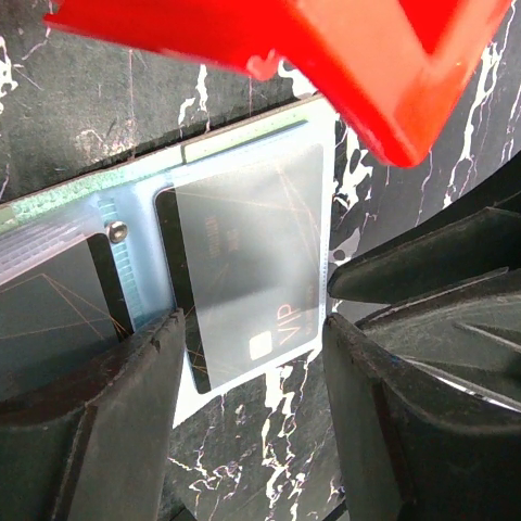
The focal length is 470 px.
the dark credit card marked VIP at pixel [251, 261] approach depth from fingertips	0.7 inches
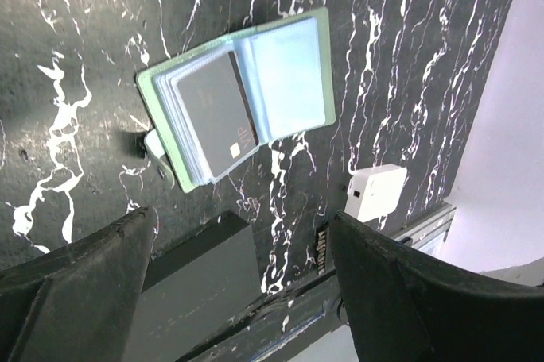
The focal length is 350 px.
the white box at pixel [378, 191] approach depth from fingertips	7.7 inches
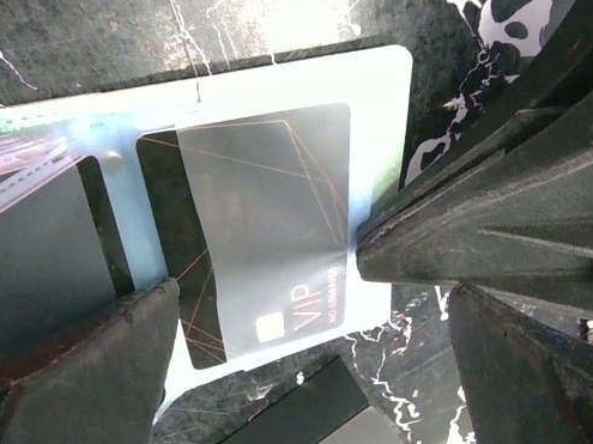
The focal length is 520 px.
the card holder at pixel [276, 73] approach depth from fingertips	1.3 inches
